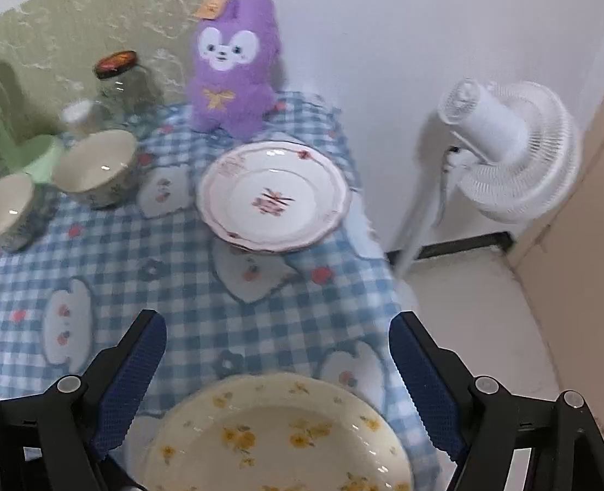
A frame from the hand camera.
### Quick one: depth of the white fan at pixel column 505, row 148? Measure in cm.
50.2

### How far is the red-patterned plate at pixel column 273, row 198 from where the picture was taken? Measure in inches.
16.3

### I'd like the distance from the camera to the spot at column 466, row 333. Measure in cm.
107.4

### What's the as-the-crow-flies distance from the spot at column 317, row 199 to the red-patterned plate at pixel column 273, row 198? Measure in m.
0.054

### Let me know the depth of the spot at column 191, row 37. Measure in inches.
17.6

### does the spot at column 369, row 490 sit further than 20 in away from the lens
no

